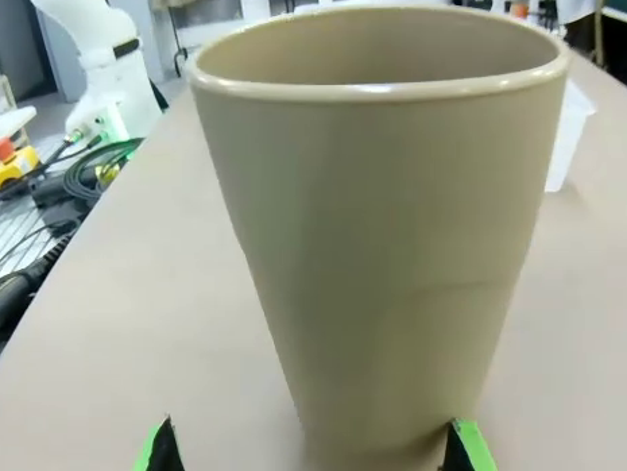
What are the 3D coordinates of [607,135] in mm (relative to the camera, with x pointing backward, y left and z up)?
(-413, -286, 104)

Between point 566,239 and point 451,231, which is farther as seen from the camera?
point 566,239

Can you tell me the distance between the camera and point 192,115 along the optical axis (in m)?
0.54

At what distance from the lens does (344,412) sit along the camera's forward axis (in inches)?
5.33

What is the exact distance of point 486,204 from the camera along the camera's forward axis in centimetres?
9.1

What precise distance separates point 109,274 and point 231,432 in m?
0.16

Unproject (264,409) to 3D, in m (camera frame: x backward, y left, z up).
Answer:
(-0.212, 0.022, -0.079)

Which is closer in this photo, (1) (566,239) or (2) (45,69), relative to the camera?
(1) (566,239)

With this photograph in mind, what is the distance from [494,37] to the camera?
121 millimetres

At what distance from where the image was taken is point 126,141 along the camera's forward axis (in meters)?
0.80

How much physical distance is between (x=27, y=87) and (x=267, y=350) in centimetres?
522.5

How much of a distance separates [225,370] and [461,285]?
0.529 ft

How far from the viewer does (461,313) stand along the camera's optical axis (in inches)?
4.32

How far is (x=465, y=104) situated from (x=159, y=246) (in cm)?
28.7

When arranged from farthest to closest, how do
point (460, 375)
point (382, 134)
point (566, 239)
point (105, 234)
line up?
point (105, 234)
point (566, 239)
point (460, 375)
point (382, 134)

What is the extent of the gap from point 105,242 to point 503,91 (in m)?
0.32

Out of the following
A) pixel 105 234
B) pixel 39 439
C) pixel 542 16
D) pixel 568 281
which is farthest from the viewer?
pixel 542 16

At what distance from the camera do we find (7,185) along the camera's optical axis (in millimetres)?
733

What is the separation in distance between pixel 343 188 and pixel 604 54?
2.00 m

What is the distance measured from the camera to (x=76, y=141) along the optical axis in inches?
31.12

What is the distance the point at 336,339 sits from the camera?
0.379 ft

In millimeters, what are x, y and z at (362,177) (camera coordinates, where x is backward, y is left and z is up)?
(-85, -8, 10)

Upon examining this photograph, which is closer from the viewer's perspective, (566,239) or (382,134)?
(382,134)
